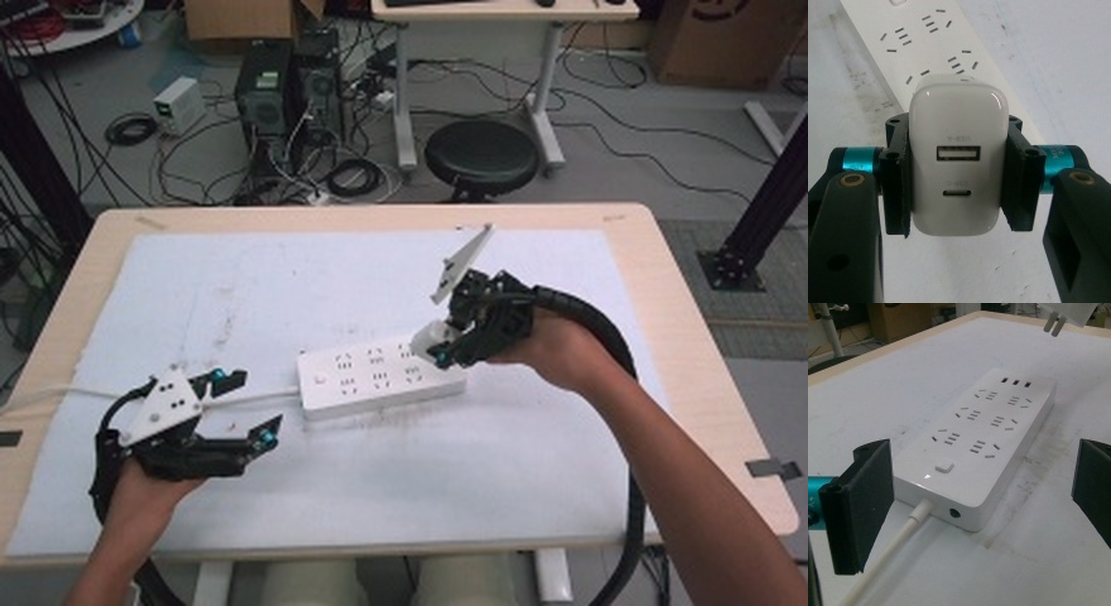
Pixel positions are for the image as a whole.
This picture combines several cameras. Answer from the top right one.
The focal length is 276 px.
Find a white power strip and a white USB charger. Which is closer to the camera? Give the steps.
White power strip: pixel (933, 43), depth ≈ 22.4 cm
White USB charger: pixel (956, 164), depth ≈ 9.3 cm
Comparison: 9.3 < 22.4
Closer: white USB charger
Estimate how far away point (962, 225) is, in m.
0.101
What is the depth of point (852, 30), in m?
0.251
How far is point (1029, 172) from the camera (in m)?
0.082
